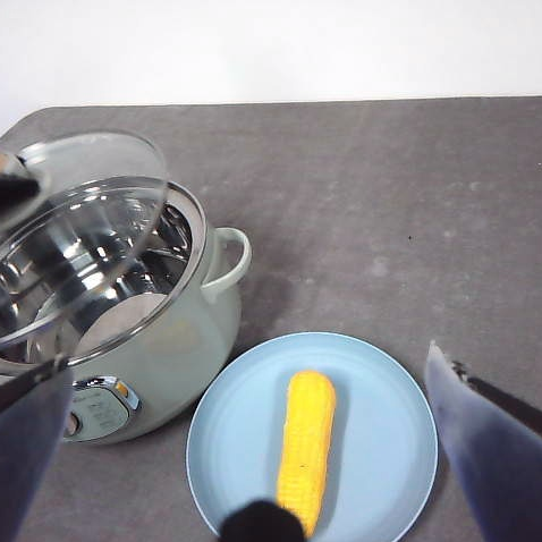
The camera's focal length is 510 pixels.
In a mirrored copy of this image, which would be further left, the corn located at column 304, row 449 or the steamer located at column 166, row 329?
the corn
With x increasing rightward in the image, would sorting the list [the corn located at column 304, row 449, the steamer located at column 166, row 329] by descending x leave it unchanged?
yes
